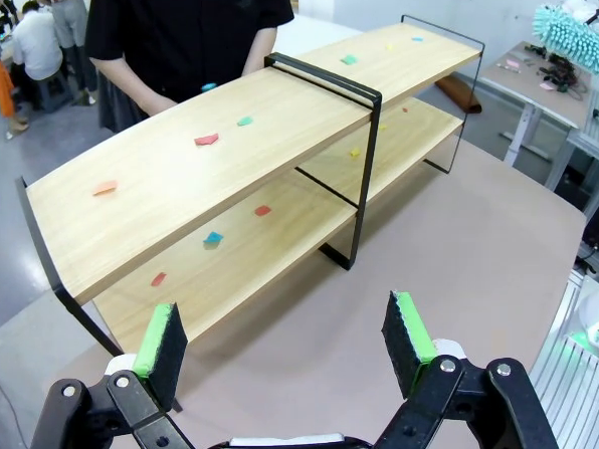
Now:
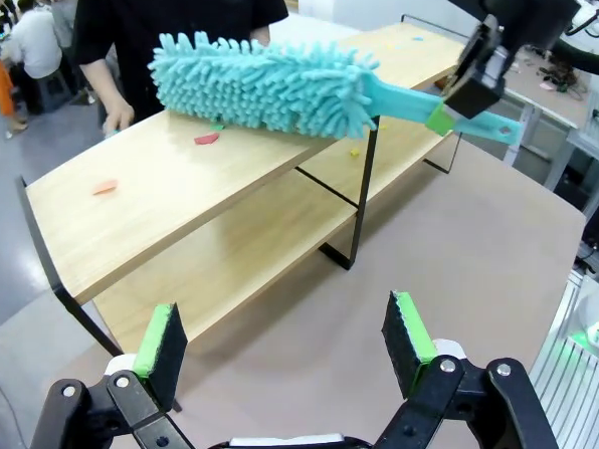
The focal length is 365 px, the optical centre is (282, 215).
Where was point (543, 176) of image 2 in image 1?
[543, 176]
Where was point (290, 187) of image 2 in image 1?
[291, 187]
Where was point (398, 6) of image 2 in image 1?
[397, 6]
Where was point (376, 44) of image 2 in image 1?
[376, 45]
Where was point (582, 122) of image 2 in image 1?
[582, 121]
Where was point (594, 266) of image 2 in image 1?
[595, 266]
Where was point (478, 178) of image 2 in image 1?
[479, 178]
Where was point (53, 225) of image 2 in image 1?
[54, 225]
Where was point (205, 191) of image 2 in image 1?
[205, 191]
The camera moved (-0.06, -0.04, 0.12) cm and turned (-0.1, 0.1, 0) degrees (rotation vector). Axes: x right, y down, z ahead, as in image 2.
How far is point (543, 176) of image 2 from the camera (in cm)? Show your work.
Match in image 1: (543, 176)
Lens distortion: too large to triangulate
Depth ≈ 199.5 cm
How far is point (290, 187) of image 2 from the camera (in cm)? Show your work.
Match in image 1: (291, 187)
Lens distortion: small
Corrected for the turn = (291, 187) rotated by (0.1, -0.1, 0) degrees = (290, 186)
Disparity in y = 186 - 187 = -1 px, too small to triangulate
Depth ≈ 60.7 cm
